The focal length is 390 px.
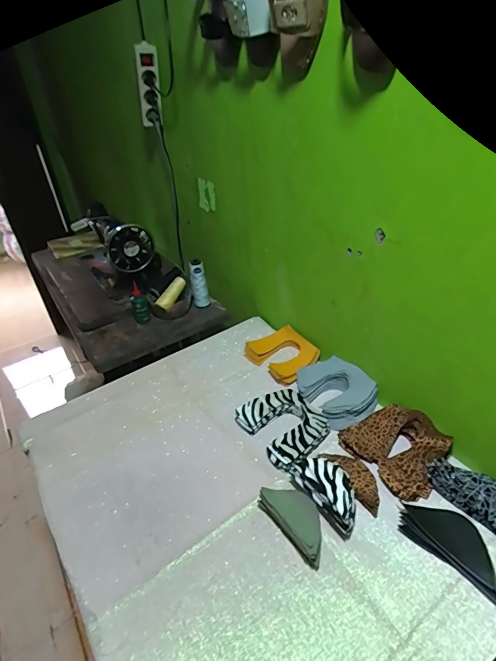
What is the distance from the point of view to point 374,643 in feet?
1.552

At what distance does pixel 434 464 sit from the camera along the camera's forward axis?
623mm

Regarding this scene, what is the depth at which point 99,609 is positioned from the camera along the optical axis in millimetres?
519

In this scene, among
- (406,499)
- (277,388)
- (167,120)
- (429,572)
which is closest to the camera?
(429,572)

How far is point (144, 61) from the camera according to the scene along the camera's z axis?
2.826 ft

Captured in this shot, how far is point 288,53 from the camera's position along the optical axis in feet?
1.927

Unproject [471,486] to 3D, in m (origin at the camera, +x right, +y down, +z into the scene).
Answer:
(0.340, 0.239, 0.595)

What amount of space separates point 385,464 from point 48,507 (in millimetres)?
567

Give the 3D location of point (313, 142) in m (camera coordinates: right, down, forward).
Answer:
(0.107, -0.304, 0.632)

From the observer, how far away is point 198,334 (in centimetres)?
105.8

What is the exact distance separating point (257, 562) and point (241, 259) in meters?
0.707

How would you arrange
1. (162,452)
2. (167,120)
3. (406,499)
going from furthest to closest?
(167,120), (162,452), (406,499)

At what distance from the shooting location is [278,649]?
47.5 centimetres

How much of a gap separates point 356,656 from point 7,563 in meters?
1.302

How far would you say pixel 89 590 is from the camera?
0.538m

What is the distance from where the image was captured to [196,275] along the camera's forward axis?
1.069 metres

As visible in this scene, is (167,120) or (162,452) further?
(167,120)

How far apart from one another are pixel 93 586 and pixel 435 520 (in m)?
0.498

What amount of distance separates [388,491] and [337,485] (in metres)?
0.103

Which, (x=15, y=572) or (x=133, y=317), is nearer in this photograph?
(x=133, y=317)

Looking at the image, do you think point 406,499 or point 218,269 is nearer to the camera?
point 406,499

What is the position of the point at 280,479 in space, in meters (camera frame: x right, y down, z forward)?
(0.056, 0.255, 0.667)

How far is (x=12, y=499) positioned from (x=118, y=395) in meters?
1.044
